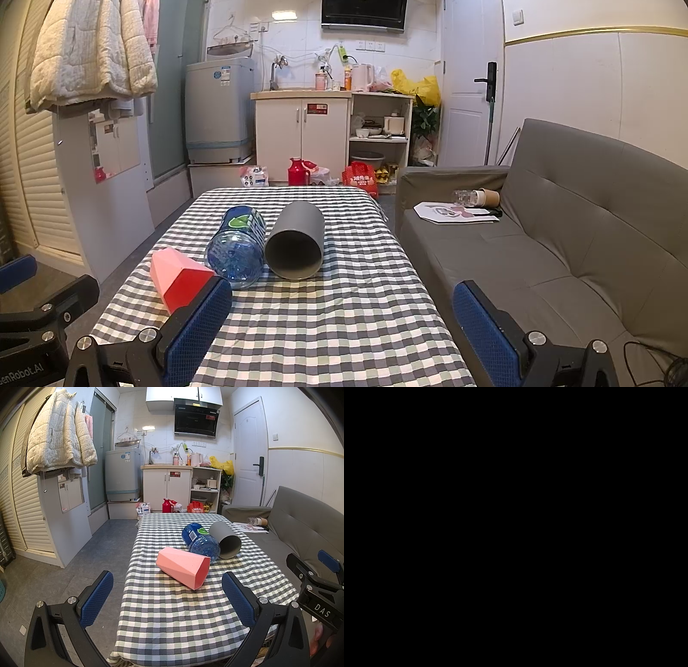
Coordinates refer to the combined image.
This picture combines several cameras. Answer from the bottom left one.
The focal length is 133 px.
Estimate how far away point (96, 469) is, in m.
1.471
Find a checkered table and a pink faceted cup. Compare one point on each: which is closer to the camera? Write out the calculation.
Checkered table: pixel (172, 613), depth ≈ 19.0 cm
Pink faceted cup: pixel (183, 567), depth ≈ 22.3 cm
Comparison: 19.0 < 22.3
Answer: checkered table
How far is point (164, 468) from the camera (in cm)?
175.5
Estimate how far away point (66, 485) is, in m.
0.903
